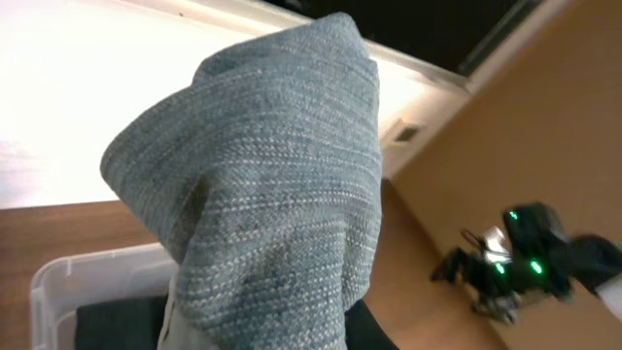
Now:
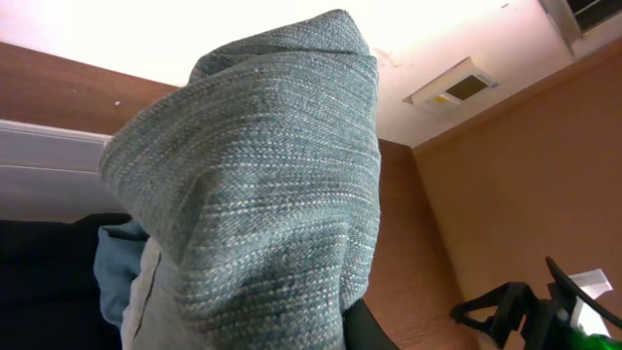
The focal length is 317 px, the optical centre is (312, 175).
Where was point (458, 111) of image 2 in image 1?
[409, 147]
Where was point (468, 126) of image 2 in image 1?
[422, 154]
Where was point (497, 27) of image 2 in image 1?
[409, 100]
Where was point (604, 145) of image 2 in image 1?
[507, 146]
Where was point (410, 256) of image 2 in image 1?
[407, 258]
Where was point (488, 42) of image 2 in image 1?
[408, 108]
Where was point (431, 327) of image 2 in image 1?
[436, 303]
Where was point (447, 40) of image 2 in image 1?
[382, 115]
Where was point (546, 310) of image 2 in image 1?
[470, 259]
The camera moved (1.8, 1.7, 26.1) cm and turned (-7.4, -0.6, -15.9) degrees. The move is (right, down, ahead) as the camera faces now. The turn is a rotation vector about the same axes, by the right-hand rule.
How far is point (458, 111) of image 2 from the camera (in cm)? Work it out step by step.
Match in image 1: (409, 147)
Lens distortion: small
Without the rotation = (409, 147) rotated by (7.4, 0.6, 15.9) degrees = (424, 134)
Shift in x = 424 − 458 = -34 px
Pixels from centre = 424 − 312 = 112 px
Depth = (focal length × move right − pixels from centre × move ahead) ÷ shift = (317 × 1.8 − 112 × 26.1) ÷ (-34) = (570.6 − 2923.2) ÷ (-34) = -2352.6 ÷ (-34) = 69.2 cm
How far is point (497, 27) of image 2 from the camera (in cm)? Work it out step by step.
Match in image 1: (409, 100)
Lens distortion: small
Without the rotation = (409, 100) rotated by (7.4, 0.6, 15.9) degrees = (439, 87)
Shift in y = 87 − 27 = 60 px
Pixels from centre = 87 − 175 = -88 px
Depth = (focal length × move down − pixels from centre × move ahead) ÷ shift = (317 × 1.7 − (-88) × 26.1) ÷ 60 = (538.9 − (-2296.8)) ÷ 60 = 2835.7 ÷ 60 = 47.3 cm
